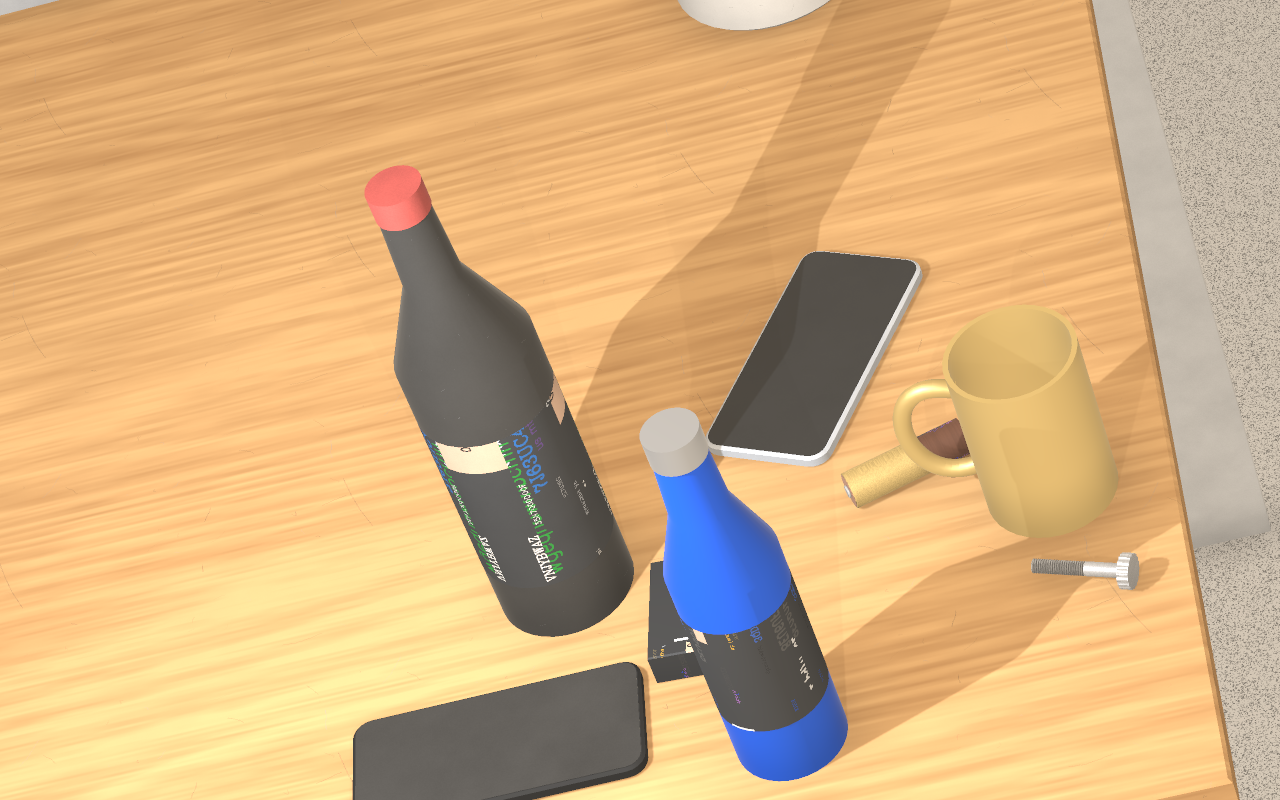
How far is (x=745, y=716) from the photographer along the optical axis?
7.164ft

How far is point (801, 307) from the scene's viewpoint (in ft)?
8.046

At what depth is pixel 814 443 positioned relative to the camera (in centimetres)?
237.2

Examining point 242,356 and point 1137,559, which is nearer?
point 1137,559

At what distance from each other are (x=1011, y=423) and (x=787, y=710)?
0.628 ft

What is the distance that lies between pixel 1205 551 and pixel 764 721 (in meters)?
1.163

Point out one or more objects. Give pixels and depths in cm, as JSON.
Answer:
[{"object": "bolt", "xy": [1094, 569], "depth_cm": 224.0}, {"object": "mug", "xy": [1021, 421], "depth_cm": 222.3}]

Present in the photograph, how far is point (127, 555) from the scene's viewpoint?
2480mm

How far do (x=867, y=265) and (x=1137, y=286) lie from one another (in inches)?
6.31

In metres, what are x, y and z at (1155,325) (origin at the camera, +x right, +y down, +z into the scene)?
(0.374, -0.054, 3.130)

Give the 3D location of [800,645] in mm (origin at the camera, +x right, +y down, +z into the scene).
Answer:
(80, 123, 2165)

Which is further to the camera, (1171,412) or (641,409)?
(1171,412)

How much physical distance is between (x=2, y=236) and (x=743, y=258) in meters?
0.510

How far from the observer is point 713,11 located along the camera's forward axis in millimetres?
2650

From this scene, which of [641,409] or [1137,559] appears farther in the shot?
[641,409]

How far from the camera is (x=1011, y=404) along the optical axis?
221.5 centimetres

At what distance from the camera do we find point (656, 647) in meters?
2.279

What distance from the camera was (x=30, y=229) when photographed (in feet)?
8.927
